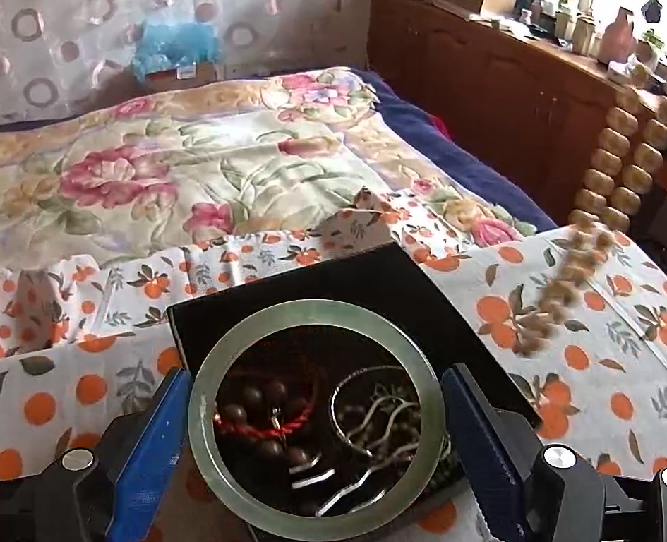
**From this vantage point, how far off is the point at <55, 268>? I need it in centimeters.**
52.6

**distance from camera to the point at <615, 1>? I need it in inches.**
50.5

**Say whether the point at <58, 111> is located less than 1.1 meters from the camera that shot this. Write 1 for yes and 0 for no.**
0

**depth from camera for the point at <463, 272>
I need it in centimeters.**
30.7

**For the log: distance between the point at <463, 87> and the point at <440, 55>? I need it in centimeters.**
18.8

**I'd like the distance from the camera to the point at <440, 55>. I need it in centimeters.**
162.2

